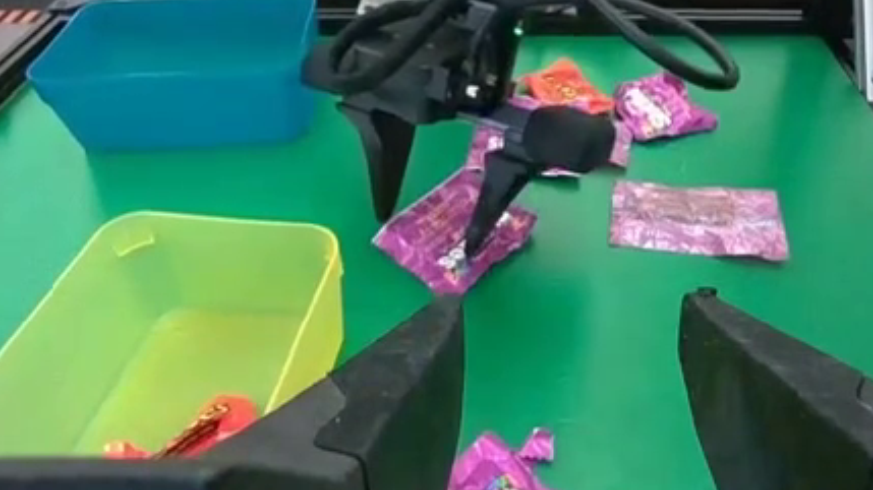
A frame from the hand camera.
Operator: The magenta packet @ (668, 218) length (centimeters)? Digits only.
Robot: 10.9
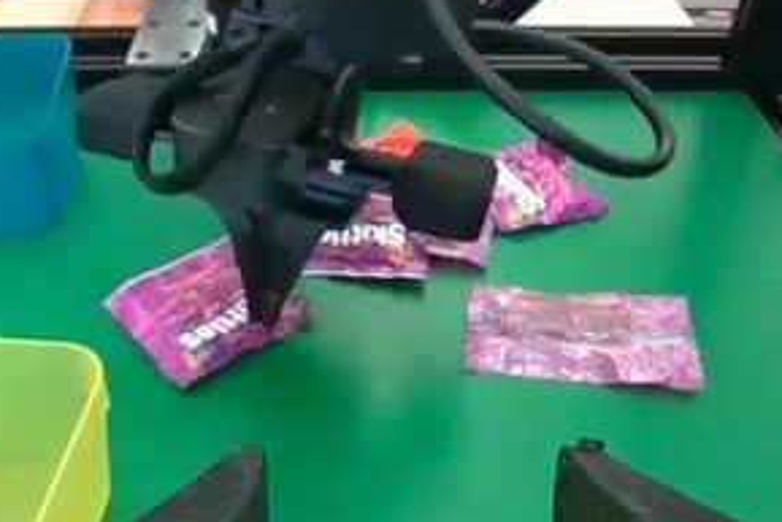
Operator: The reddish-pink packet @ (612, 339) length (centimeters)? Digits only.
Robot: 10.8
